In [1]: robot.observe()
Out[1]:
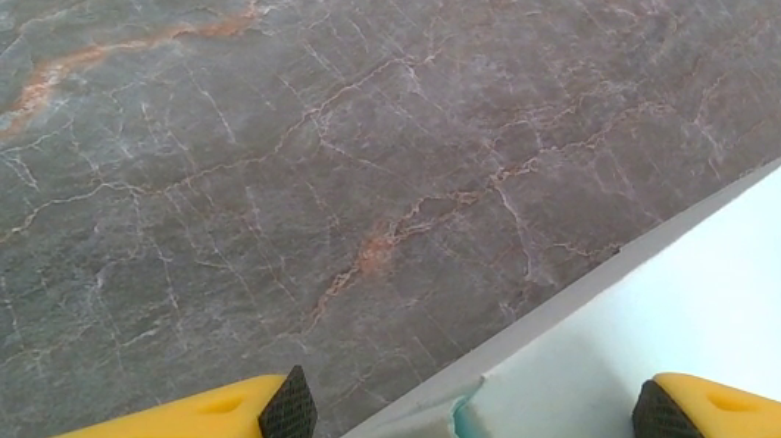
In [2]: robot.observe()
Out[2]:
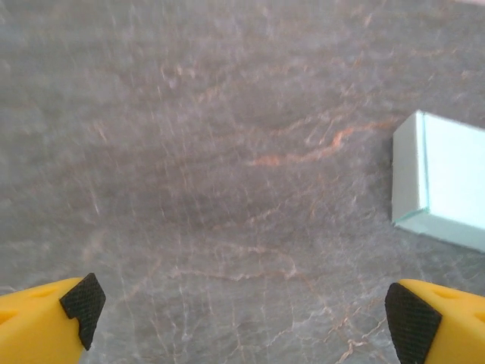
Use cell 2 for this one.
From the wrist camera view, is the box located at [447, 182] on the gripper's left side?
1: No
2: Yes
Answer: 1: No
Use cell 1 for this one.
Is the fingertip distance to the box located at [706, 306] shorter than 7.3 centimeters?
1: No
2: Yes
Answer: 2: Yes
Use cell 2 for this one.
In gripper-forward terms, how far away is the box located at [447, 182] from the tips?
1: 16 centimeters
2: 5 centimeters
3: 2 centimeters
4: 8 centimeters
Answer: 1: 16 centimeters
